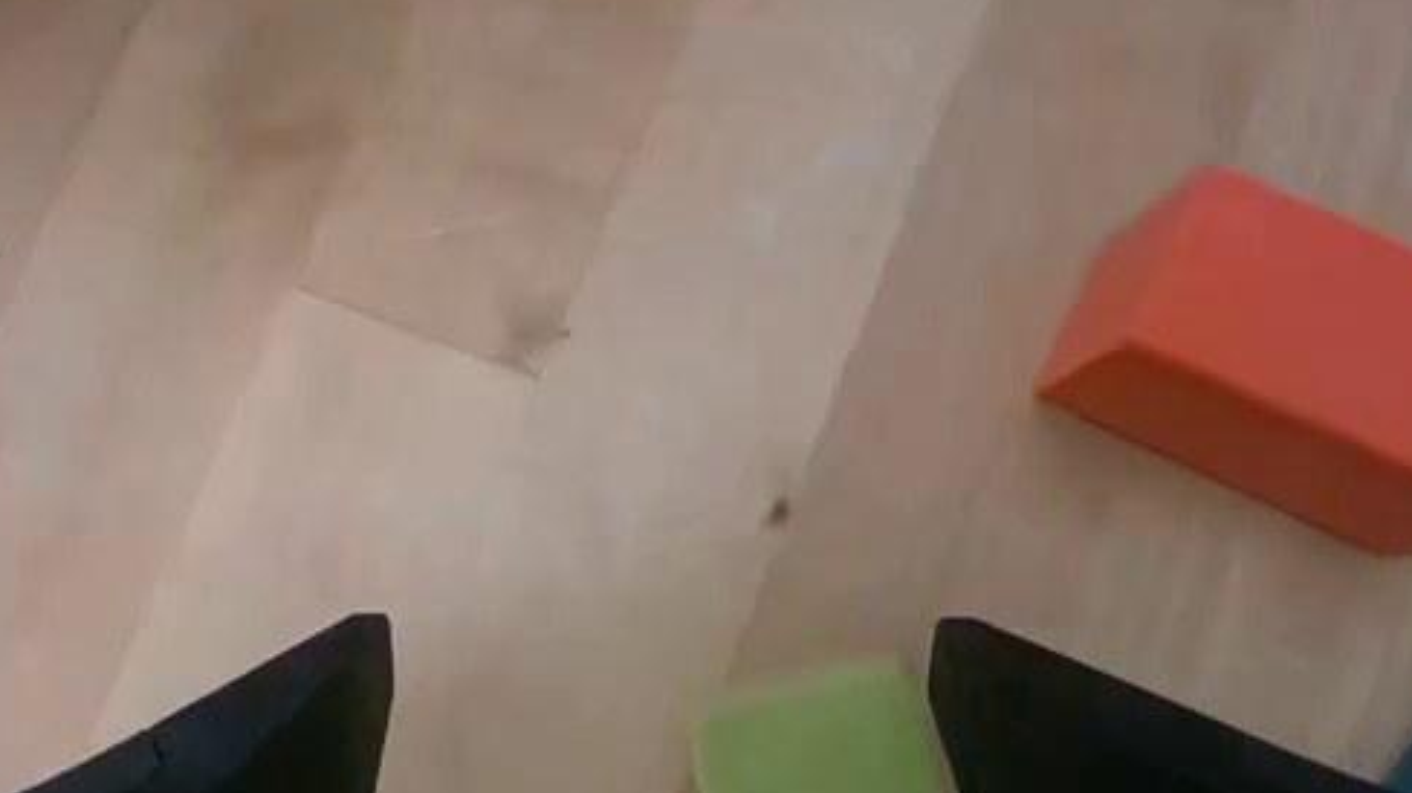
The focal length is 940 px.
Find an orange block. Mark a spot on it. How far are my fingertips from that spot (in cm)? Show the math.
Where the fingertips would meet: pixel (665, 675), depth ~ 11.0 cm
Orange block: pixel (1274, 345), depth ~ 12.3 cm
Ahead = object depth - fingertip depth = 12.3 - 11.0 = 1.3 cm
Right of the fingertips ~ 8.2 cm
Down from the fingertips ~ -4.1 cm
Distance = sqrt(ahead**2 + right**2 + down**2) = sqrt(1.3**2 + 8.2**2 + (-4.1)**2) = 9.3 cm
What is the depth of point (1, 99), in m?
0.171
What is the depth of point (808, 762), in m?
0.121
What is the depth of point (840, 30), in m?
0.163
